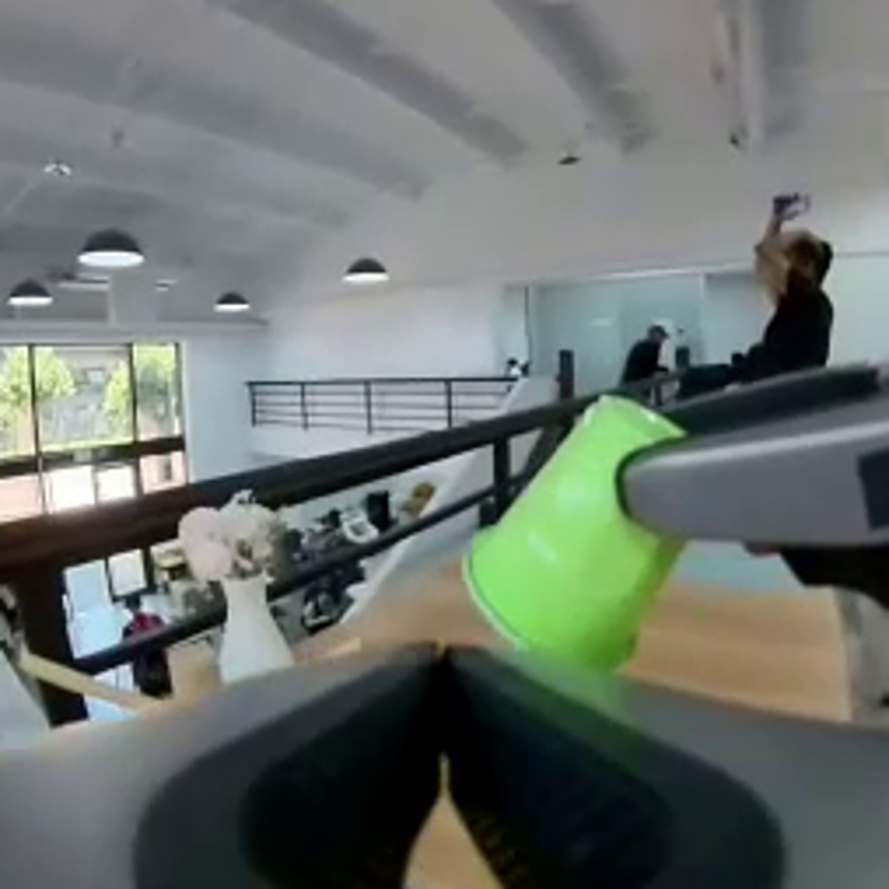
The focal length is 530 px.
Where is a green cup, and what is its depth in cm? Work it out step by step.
Position in the image: (568, 575)
Edges: (520, 498), (671, 570)
Size in the image = √((671 − 520)² + (570 − 498)²) = 167 px
Real size ≈ 5.3 cm
Distance from the camera = focal length × real size ÷ size in the image = 530 × 5.3 ÷ 167 = 16.8 cm
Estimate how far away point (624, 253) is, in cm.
542.8
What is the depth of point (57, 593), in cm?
64.7
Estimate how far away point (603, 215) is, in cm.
551.1
